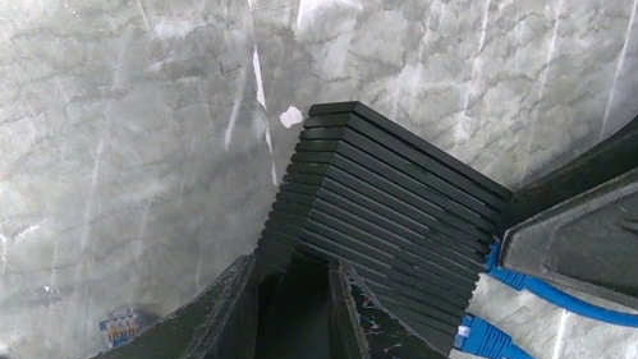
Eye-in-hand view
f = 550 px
<question>Test item: indicate whether the switch at column 389, row 203 is located left or right of the gripper.</question>
<answer>Right.</answer>
<question>The switch at column 389, row 203: still ahead of the fingertips after they advance 0.3 inches in the direction they face?</question>
<answer>Yep.</answer>
